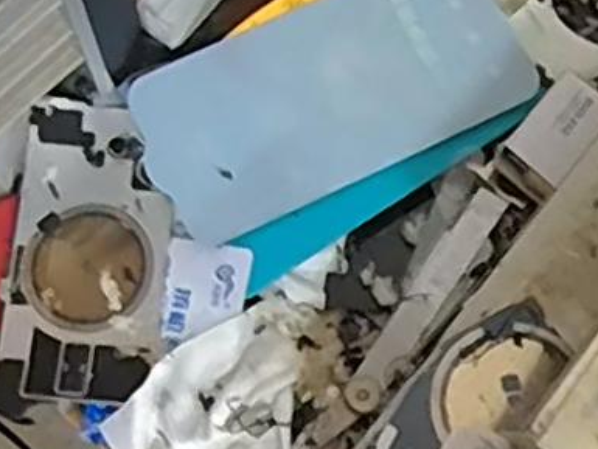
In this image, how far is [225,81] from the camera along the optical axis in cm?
39.3

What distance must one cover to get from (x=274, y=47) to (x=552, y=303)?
0.163 m

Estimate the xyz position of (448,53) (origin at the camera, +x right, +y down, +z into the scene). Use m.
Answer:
(0.063, -0.072, 0.405)

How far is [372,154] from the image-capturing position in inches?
15.40

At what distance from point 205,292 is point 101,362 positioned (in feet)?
0.164

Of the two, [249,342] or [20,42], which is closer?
[20,42]

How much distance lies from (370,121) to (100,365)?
0.486 ft

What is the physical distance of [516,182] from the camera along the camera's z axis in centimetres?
39.6

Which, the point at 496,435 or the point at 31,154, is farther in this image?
the point at 31,154

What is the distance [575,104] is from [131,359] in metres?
0.210

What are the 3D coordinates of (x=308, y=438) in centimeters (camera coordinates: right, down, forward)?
(0.4, 8.2, 36.0)

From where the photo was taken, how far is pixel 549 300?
310mm

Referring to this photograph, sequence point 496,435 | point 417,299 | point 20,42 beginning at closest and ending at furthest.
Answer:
point 496,435 < point 20,42 < point 417,299

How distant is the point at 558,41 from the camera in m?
0.422

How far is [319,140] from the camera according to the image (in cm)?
39.0

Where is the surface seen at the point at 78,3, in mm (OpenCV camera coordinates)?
(-77, -77, 330)

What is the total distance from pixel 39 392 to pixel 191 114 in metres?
0.128

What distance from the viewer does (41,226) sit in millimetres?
394

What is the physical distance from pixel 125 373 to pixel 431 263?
13.0cm

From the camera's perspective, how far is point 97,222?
1.302ft

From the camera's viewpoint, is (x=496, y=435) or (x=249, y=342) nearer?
(x=496, y=435)

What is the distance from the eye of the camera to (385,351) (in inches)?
14.53

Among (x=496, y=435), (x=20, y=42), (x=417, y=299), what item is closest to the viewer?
(x=496, y=435)
